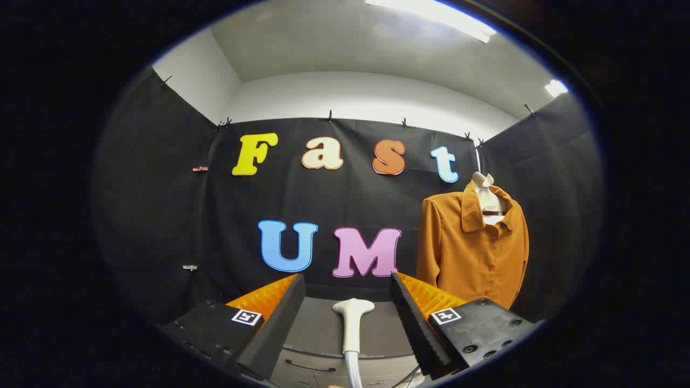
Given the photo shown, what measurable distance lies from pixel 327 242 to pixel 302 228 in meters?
0.156

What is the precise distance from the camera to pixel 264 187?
0.927 metres

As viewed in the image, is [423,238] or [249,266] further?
[249,266]

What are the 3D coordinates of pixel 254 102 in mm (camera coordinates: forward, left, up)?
(1151, 831, 1004)

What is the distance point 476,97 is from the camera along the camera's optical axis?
4.226ft

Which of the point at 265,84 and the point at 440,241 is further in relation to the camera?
the point at 265,84

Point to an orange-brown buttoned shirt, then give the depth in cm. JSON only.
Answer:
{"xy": [474, 250], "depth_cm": 36.1}

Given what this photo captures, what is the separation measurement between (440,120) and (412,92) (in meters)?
0.417

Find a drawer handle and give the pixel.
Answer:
[310, 366]

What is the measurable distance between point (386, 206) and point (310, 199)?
0.415 m

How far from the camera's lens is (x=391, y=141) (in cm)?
104.1

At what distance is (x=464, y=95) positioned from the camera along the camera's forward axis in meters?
1.291

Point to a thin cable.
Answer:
(409, 374)

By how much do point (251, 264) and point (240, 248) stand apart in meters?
0.122

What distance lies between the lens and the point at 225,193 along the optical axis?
0.899 metres

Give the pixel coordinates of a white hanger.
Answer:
[488, 196]

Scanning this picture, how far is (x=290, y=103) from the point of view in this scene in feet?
3.734

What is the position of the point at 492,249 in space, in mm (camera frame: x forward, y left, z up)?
(351, -400, -155)

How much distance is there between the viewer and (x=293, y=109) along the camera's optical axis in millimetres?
1121

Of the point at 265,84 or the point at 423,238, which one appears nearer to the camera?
the point at 423,238

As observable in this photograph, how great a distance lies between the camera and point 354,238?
0.898 meters
